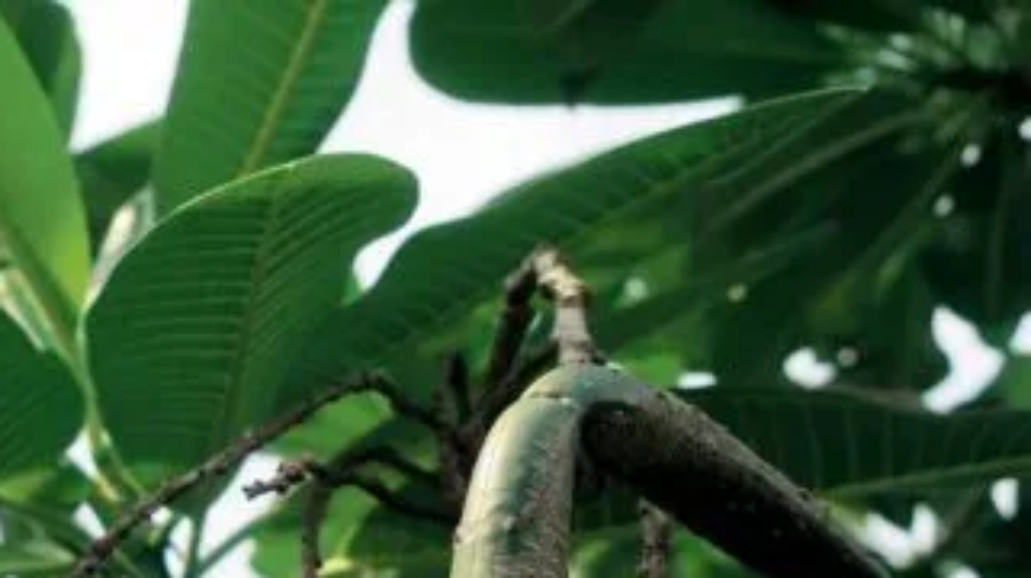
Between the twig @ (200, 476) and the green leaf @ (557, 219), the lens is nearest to the twig.
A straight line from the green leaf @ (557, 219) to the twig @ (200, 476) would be 0.240 metres long.
